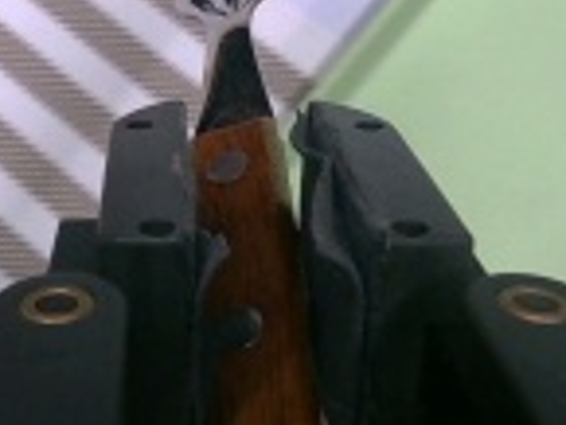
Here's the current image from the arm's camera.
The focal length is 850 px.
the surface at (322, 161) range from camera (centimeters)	10.4
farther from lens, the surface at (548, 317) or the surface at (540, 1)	surface at (540, 1)
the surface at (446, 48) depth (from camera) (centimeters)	25.7
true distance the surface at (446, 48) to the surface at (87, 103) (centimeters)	10.8
